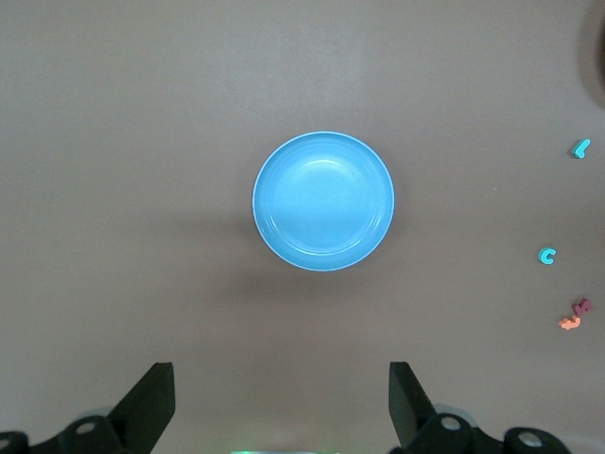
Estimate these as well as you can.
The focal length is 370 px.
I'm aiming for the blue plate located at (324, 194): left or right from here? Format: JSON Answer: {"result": "right"}
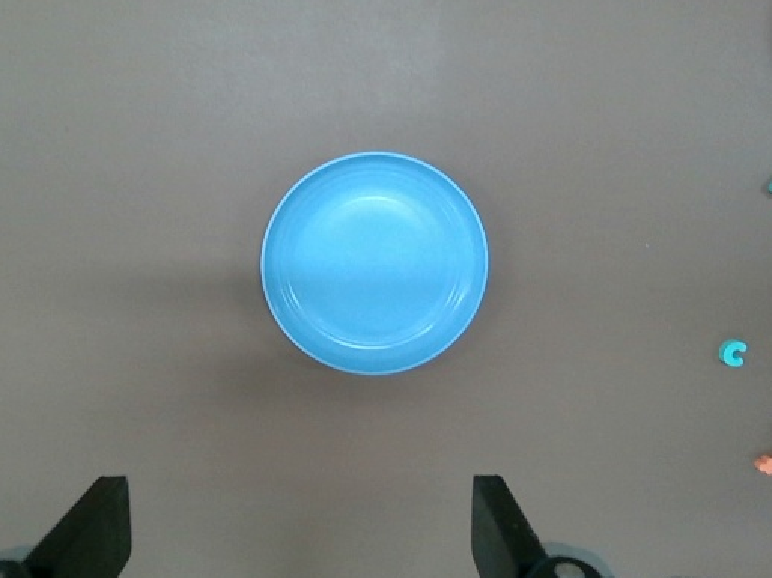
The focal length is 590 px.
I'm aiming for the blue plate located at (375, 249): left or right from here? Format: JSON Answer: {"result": "right"}
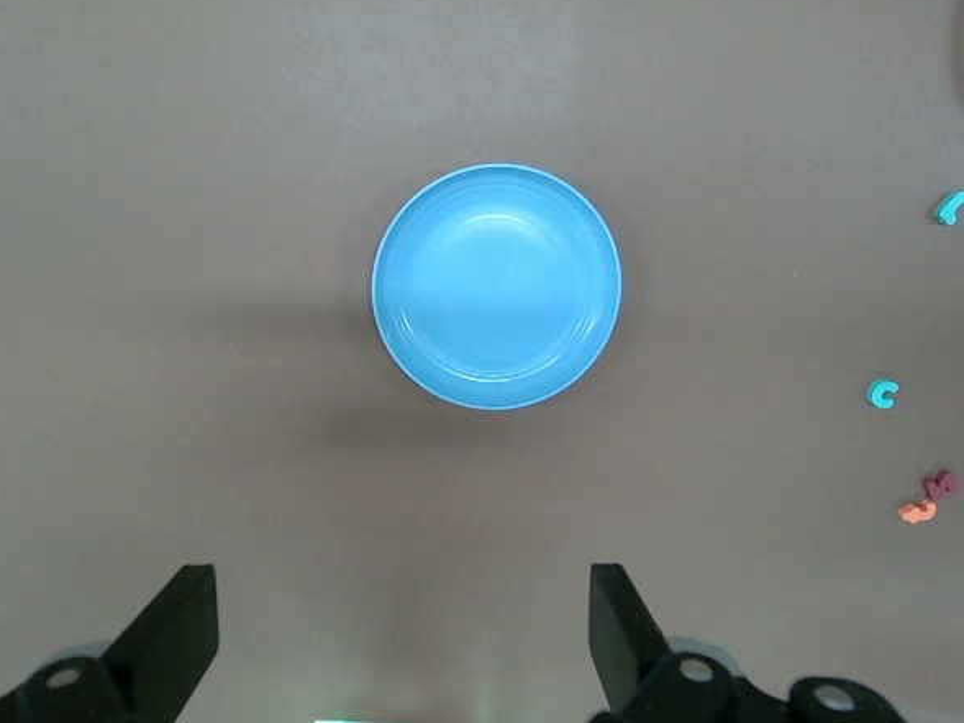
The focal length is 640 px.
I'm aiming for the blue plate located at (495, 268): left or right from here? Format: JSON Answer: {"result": "right"}
